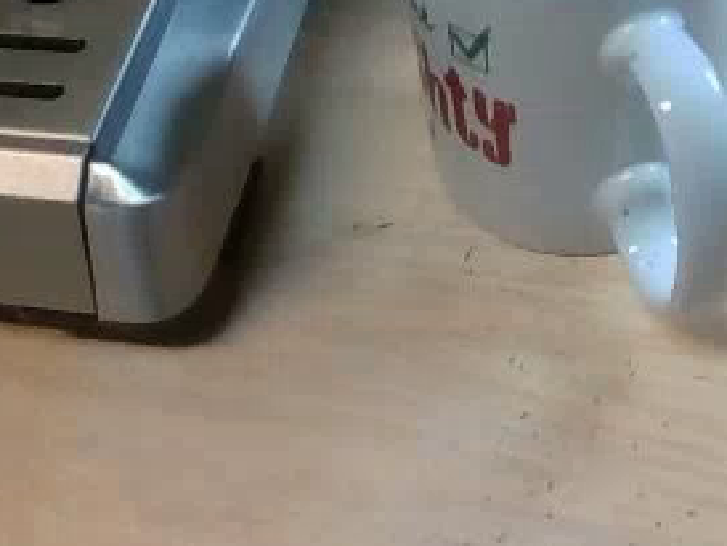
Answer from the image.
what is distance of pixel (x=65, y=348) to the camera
~41.7 cm
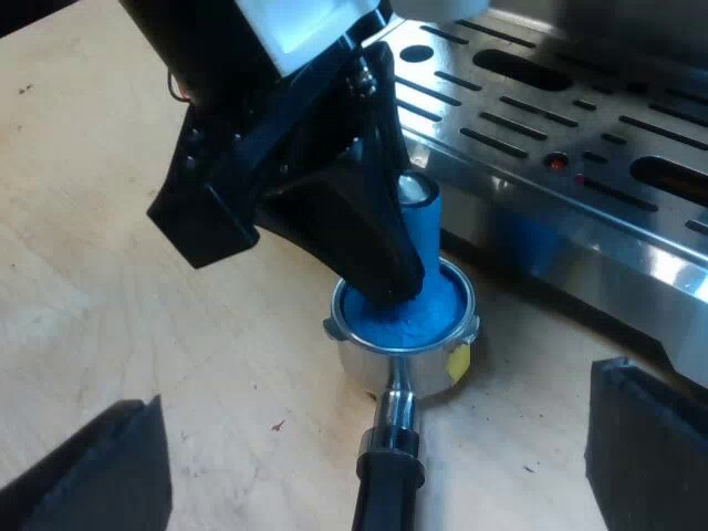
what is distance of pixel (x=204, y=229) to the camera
~17.4 cm
